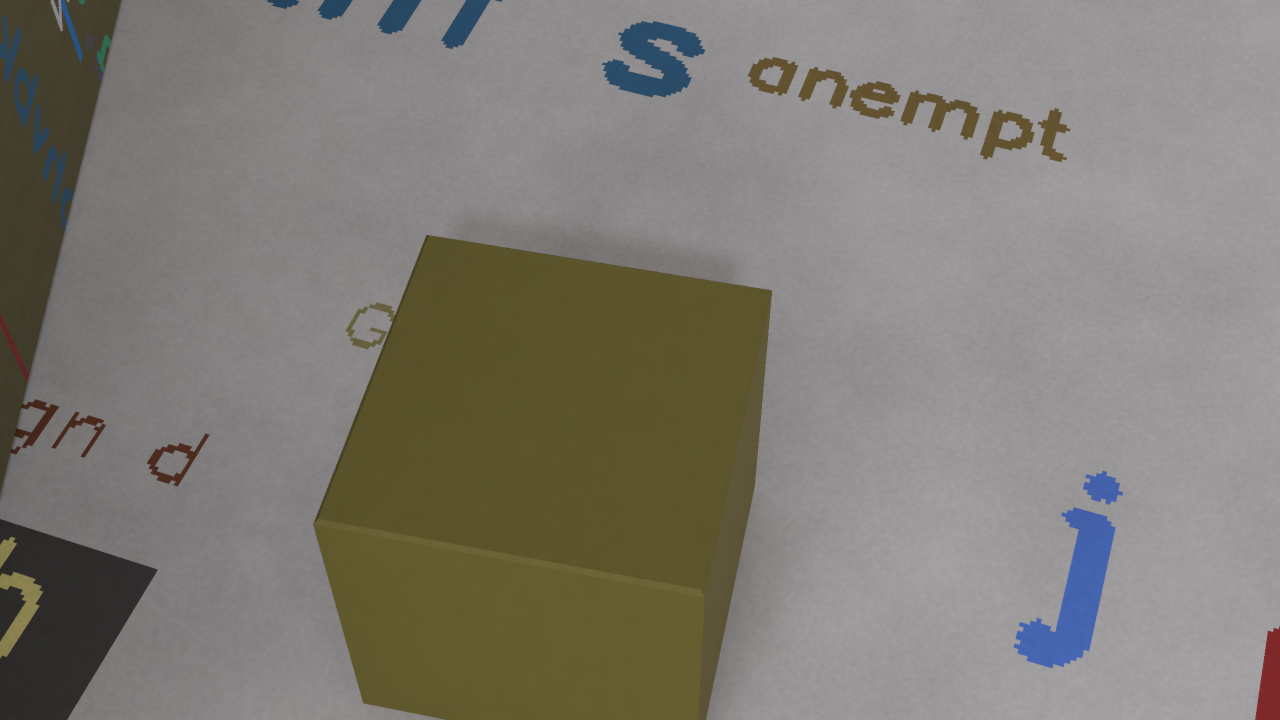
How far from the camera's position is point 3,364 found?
0.246m

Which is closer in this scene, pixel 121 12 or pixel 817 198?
pixel 817 198

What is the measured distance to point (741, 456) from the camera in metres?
0.206

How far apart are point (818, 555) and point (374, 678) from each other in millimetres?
63

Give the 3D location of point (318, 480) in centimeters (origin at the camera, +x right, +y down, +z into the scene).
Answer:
(-4.6, 1.7, 24.6)

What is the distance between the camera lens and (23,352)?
25.5 cm

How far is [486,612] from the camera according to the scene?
198 millimetres

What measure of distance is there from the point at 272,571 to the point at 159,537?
1.7 centimetres

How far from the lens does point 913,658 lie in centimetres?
22.9

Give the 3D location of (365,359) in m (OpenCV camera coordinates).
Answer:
(-0.041, 0.000, 0.260)

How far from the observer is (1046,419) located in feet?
0.829

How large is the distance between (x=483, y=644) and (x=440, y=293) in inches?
1.67

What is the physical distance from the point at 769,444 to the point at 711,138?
6.3 cm

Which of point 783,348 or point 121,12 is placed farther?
point 121,12

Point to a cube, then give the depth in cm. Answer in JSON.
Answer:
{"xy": [547, 489], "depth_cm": 19.3}

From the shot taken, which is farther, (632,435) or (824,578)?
(824,578)

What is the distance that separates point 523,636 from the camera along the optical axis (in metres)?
0.200

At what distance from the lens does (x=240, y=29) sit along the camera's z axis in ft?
1.002
